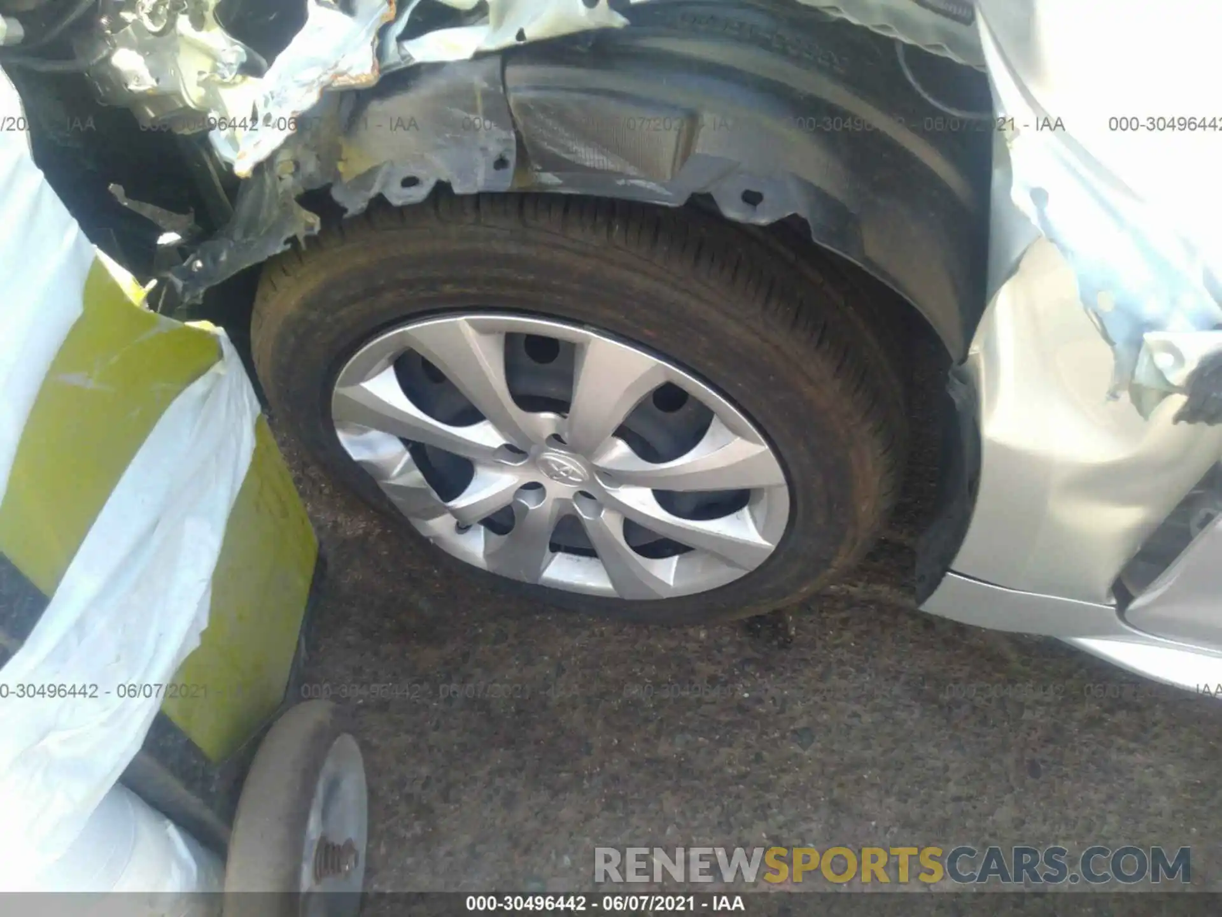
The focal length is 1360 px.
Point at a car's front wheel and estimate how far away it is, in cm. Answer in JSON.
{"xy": [589, 397], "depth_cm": 122.4}
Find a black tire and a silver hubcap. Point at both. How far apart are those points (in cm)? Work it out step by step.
Black tire: at (638, 302), depth ≈ 114.2 cm
Silver hubcap: at (562, 456), depth ≈ 130.2 cm
Difference in the image plane ≈ 14.7 cm
Depth difference = 130.2 − 114.2 = 16.0 cm
Total distance = √(difference in the image plane² + depth difference²) = √(14.7² + 16.0²) = 21.7 cm
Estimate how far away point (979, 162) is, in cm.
110.3
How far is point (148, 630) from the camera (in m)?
1.110
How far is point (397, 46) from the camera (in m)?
1.053
